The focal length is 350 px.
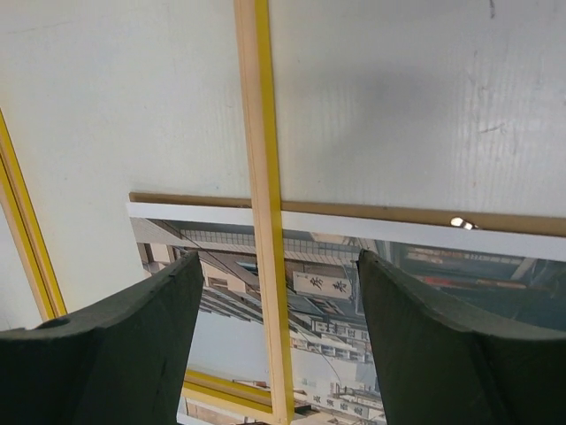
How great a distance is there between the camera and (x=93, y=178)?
0.344 metres

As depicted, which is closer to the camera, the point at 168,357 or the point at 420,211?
the point at 168,357

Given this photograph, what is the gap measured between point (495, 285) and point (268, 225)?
16.5 centimetres

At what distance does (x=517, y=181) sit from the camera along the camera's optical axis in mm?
209

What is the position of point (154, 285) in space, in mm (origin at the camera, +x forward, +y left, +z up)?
(101, 38, -20)

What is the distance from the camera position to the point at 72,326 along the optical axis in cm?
7.1

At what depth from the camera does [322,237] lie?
10.58 inches

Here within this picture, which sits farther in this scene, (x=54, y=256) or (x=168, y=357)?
(x=54, y=256)

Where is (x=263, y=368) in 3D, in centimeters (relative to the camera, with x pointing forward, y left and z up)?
(34.4, 1.9, -15.1)

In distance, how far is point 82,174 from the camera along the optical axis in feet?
1.141

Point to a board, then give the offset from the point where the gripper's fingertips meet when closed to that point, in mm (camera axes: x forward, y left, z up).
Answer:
[398, 215], offset (93, -82, 19)

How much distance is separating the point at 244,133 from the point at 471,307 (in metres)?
0.215

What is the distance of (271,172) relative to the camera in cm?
25.6

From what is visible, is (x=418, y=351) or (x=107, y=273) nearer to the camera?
(x=418, y=351)

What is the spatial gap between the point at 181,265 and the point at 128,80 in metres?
0.234

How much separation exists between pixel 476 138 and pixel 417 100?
0.042 meters

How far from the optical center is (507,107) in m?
0.199

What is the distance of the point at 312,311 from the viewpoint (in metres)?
0.296
